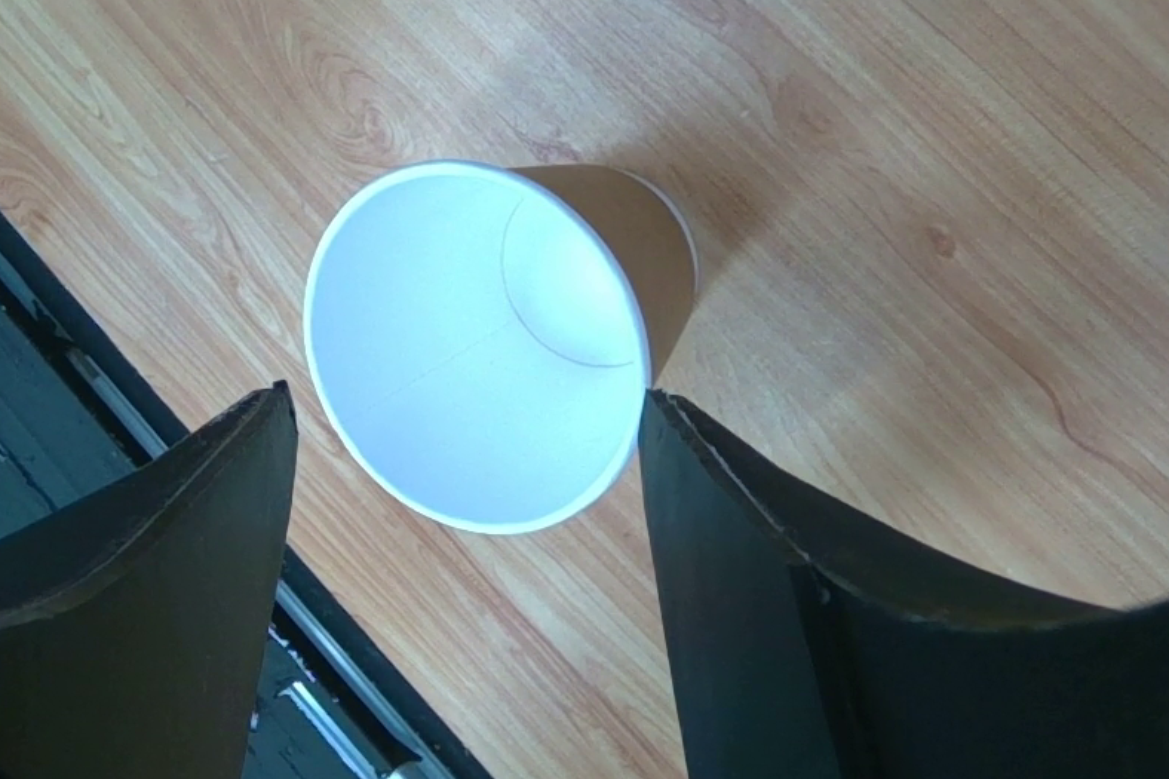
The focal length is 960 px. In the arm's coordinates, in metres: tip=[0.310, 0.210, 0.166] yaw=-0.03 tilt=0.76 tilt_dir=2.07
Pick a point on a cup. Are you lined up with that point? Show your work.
Cup: pixel (502, 279)
Where the gripper would land if lowered vertically: (668, 265)
Gap right in the picture ≈ -0.062 m
Gap up in the picture ≈ -0.016 m
Picture right, in the arm's axes = (cos(yaw), sin(yaw)) = (cos(-0.03), sin(-0.03)) = (1.000, -0.030)
Picture up, in the arm's axes = (-sin(yaw), cos(yaw)) = (0.030, 1.000)
Move = gap right * picture right + gap up * picture up = -0.062 * (1.000, -0.030) + (-0.016) * (0.030, 1.000) = (-0.062, -0.014) m
Goal = tip + move = (0.310, 0.210) + (-0.062, -0.014) = (0.248, 0.196) m
Length of the move = sqrt((-0.062)^2 + (-0.014)^2) = 0.064 m
Lined up (within 0.02 m)? 0.064 >= 0.02, so no
